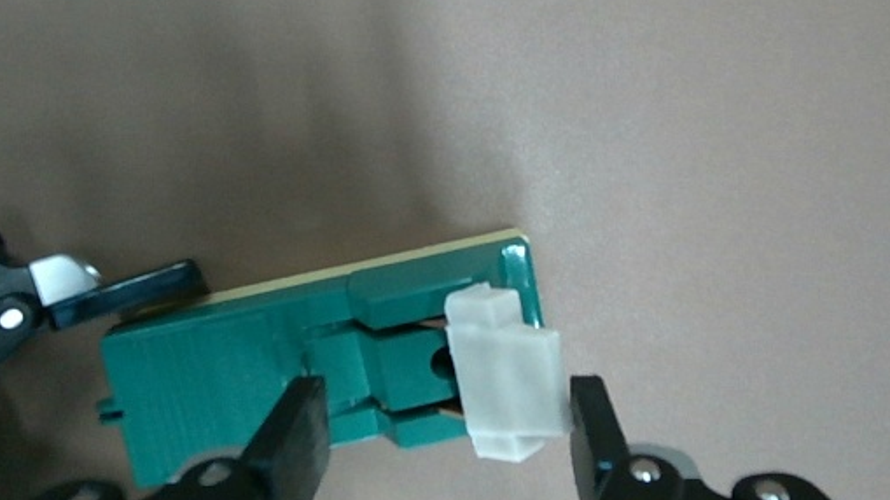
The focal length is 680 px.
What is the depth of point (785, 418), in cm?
23.6
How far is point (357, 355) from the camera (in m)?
0.185
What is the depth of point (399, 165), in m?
0.215
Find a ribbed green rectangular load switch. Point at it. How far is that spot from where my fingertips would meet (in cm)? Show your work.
Where the fingertips would meet: at (442, 421), depth ≈ 16.4 cm
Ribbed green rectangular load switch: at (196, 373), depth ≈ 18.4 cm
Ahead = object depth - fingertip depth = 18.4 - 16.4 = 2.0 cm
Right of the fingertips ≈ -6.8 cm
Down from the fingertips ≈ -0.6 cm
Total distance = sqrt(ahead^2 + right^2 + down^2) = sqrt(2.0^2 + (-6.8)^2 + (-0.6)^2) = 7.1 cm
